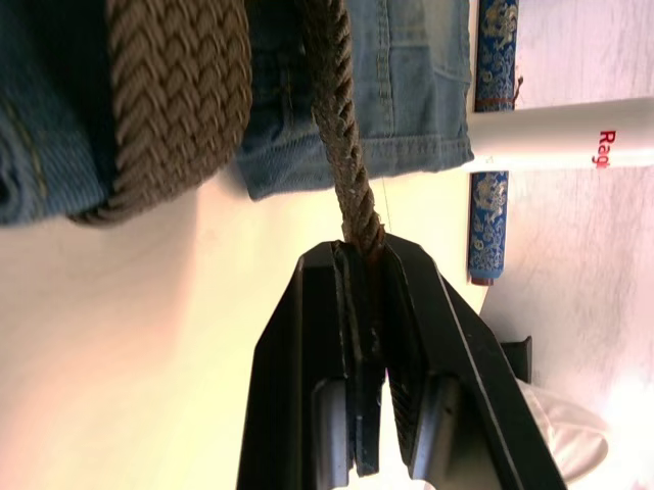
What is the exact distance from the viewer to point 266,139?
130 mm

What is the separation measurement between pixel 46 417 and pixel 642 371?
0.897 metres

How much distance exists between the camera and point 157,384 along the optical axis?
117 mm

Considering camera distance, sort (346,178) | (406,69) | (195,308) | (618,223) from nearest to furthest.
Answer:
1. (346,178)
2. (195,308)
3. (406,69)
4. (618,223)

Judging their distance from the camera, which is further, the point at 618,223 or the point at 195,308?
the point at 618,223

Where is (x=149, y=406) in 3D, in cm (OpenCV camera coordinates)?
(-5.1, 4.8, 11.5)

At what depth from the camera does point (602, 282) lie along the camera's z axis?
26.38 inches

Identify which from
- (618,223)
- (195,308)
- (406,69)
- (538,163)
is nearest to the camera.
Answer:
(195,308)

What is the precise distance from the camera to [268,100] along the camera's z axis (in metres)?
0.125

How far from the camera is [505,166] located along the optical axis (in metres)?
0.444

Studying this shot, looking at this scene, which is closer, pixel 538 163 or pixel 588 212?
pixel 538 163

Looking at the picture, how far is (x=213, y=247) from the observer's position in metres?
0.133

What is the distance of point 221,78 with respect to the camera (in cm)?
8.6

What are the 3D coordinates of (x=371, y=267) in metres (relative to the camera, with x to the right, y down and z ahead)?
(0.009, 0.005, 0.081)

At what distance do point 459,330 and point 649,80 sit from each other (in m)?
0.637

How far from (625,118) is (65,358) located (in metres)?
0.459

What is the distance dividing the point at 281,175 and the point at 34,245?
8.0 cm

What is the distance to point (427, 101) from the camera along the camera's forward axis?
266 mm

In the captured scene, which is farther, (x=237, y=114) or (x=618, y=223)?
(x=618, y=223)

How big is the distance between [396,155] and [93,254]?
18.3cm

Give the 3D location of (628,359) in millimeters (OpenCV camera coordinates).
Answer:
(541, 210, 704)

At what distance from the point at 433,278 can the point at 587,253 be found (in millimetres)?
723

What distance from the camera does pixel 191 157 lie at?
9.2 cm
